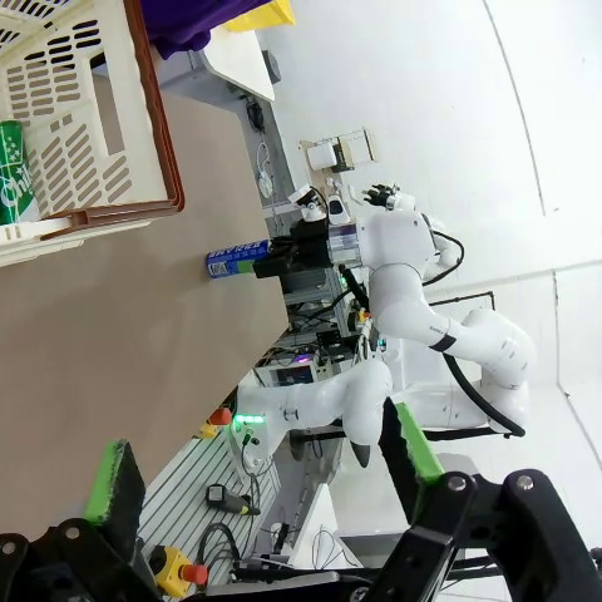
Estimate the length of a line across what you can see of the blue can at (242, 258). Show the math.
True size: about 11.8 cm
Opposite edges: (207, 266), (267, 253)
Size in the image = sqrt((267 - 207)^2 + (266 - 253)^2) = 61 px
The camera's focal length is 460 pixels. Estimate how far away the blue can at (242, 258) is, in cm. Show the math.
Distance from the camera = focal length * true size / size in the image = 460 * 11.8 / 61 = 89.0 cm
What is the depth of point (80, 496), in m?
0.48
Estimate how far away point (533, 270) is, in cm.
368.7
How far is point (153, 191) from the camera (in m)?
0.39
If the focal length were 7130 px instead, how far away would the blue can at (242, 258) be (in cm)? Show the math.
Distance from the camera = focal length * true size / size in the image = 7130 * 11.8 / 61 = 1379.2 cm
